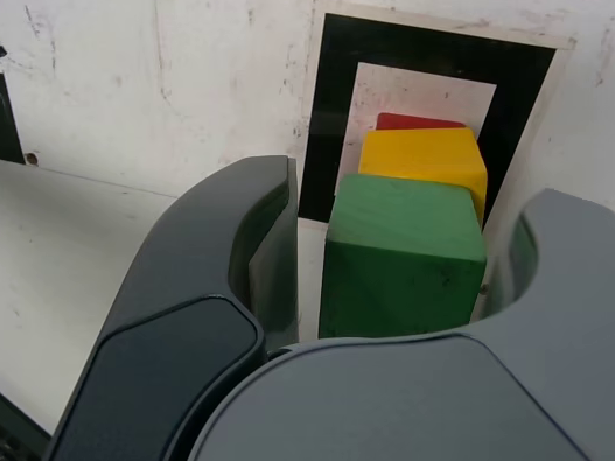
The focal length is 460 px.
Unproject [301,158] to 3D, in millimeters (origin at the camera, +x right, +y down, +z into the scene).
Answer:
(-3, -37, 234)

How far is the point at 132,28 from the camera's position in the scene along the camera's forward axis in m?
0.211

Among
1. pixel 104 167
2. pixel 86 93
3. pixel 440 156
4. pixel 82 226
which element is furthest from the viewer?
pixel 82 226

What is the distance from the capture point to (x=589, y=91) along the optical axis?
196 millimetres

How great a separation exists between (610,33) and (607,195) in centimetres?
7.4

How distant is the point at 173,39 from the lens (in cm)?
21.1

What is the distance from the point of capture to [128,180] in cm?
26.0

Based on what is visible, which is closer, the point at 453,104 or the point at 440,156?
the point at 440,156

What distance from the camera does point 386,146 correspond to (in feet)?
0.570

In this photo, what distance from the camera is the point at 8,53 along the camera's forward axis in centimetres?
22.8

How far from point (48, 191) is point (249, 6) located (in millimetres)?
175

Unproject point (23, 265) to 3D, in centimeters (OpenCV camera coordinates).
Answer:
(-20.5, 2.5, 31.6)

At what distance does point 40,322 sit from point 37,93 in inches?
7.72

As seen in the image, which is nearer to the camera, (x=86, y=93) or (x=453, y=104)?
(x=453, y=104)

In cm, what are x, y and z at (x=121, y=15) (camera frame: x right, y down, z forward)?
(-8.9, -10.3, 20.8)

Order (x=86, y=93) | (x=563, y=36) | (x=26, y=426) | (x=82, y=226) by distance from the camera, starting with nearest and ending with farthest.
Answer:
(x=563, y=36) < (x=86, y=93) < (x=82, y=226) < (x=26, y=426)

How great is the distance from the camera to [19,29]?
0.722ft

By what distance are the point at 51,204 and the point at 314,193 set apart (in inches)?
6.73

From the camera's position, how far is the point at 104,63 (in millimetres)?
223

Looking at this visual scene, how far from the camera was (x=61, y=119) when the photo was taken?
9.65 inches

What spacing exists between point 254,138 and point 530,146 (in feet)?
0.429

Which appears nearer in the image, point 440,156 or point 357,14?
point 440,156
